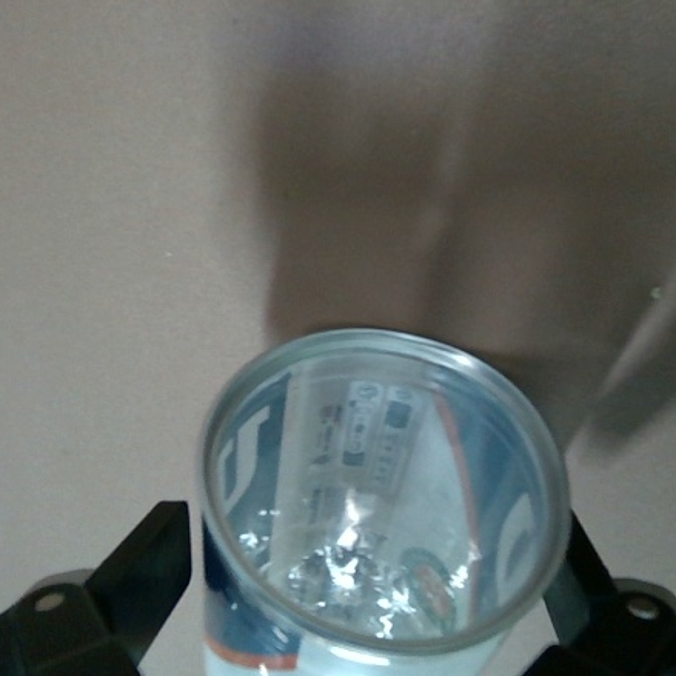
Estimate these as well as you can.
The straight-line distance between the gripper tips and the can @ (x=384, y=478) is 2 centimetres.
